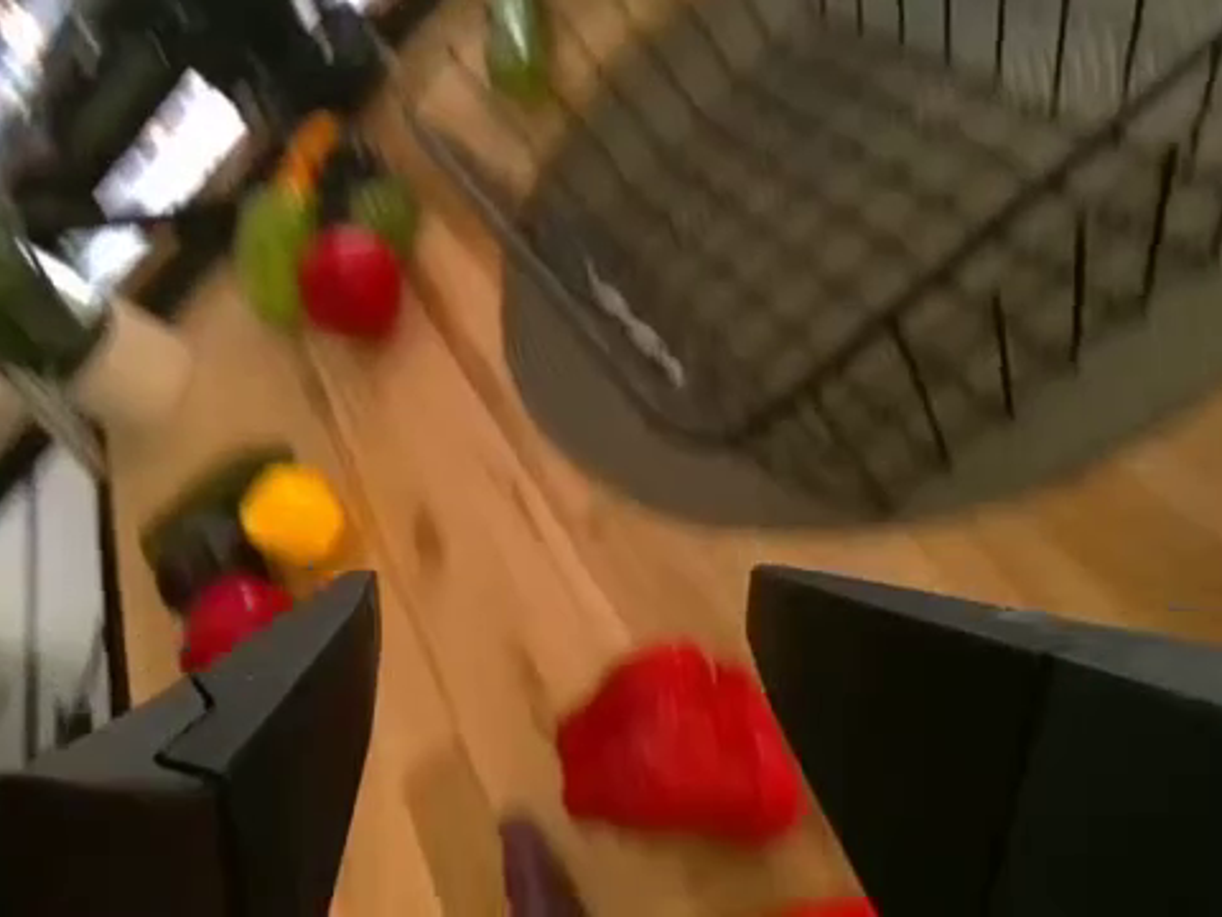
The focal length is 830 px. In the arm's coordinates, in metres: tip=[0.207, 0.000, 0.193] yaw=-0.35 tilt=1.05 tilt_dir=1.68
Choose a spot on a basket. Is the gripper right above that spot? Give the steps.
Basket: pixel (841, 202)
Going straight down, the gripper lands at: (938, 796)
Gap right in the image ≈ 0.023 m (measured parallel to the ground, though from here the point appears left of the landing spot)
Gap up in the image ≈ 0.243 m
Image right, in the arm's axes = (cos(yaw), sin(yaw)) = (cos(-0.35), sin(-0.35)) = (0.939, -0.343)
Image up, in the arm's axes = (-sin(yaw), cos(yaw)) = (0.343, 0.939)
Move = gap right × image right + gap up × image up = 0.023 × (0.939, -0.343) + 0.243 × (0.343, 0.939) = (0.105, 0.220) m
Target = tip + move = (0.207, 0.000) + (0.105, 0.220) = (0.312, 0.220) m
Length of the move = √(0.105² + 0.220²) = 0.244 m
Lined up (within 0.02 m)? 0.244 ≥ 0.02, so no
